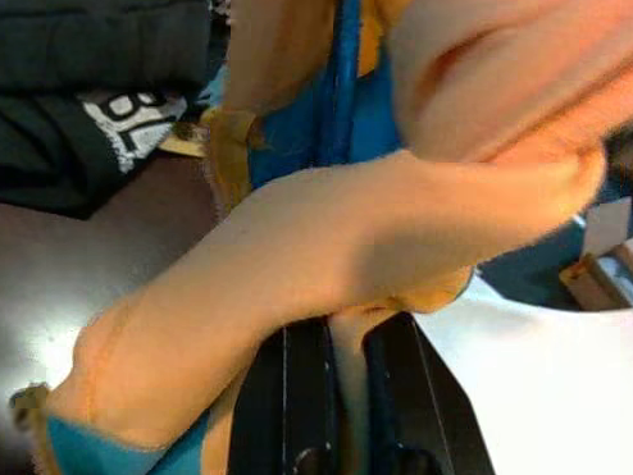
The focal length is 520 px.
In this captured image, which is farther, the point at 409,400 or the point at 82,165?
the point at 82,165

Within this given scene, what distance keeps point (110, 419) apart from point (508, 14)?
0.326 ft

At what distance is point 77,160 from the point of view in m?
0.278

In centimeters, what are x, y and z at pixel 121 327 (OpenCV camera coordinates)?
(-3.9, 1.8, 10.3)

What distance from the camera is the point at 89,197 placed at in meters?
0.274

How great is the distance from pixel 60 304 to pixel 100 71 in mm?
141

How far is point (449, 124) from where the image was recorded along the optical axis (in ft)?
0.229

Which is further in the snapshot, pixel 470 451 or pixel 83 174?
pixel 83 174

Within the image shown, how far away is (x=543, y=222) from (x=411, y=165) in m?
0.019

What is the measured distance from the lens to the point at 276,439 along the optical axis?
0.070 meters

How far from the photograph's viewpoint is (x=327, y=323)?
0.276 ft

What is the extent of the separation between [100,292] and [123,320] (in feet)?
0.532

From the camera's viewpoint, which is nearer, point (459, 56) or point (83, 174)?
point (459, 56)

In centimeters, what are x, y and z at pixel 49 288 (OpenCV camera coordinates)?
(-12.6, 2.4, 24.1)

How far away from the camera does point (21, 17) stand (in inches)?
11.24

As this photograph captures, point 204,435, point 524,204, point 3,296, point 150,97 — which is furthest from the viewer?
point 150,97

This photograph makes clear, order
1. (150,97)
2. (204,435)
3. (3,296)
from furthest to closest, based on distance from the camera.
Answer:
(150,97)
(3,296)
(204,435)

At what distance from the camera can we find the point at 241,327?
0.088 metres

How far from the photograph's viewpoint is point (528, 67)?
0.062 meters

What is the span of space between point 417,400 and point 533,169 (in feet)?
0.112

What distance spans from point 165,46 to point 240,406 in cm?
28.6

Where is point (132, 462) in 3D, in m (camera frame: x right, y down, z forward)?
(-0.039, 0.048, 0.111)

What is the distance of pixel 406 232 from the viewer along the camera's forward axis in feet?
0.244
